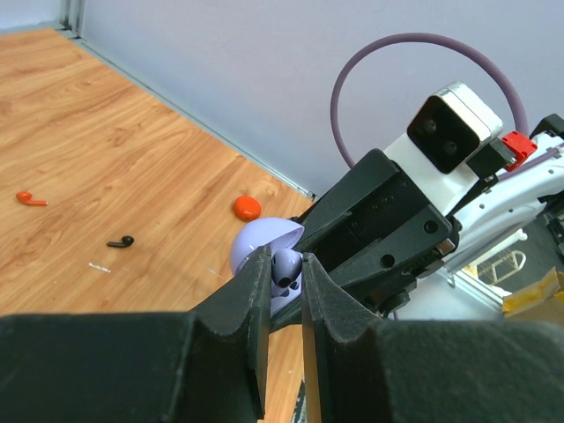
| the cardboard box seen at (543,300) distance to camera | 29 inches |
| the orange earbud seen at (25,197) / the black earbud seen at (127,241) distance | 5 inches |
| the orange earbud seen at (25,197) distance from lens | 16 inches |
